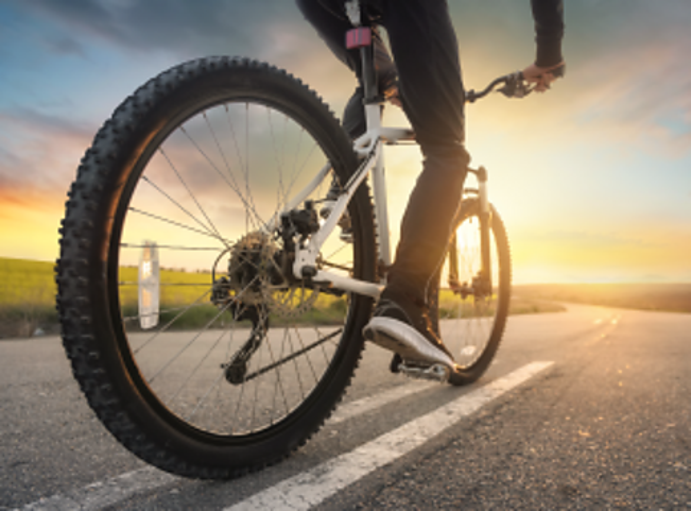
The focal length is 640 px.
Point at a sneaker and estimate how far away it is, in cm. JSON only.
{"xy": [406, 331], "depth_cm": 150.4}
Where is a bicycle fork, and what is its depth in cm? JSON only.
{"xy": [484, 246], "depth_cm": 231.6}
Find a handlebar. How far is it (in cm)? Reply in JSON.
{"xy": [510, 85], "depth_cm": 203.2}
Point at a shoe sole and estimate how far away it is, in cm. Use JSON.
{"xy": [405, 341], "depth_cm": 149.2}
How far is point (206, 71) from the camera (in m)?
1.327
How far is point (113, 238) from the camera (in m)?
1.188
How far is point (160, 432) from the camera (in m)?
1.208
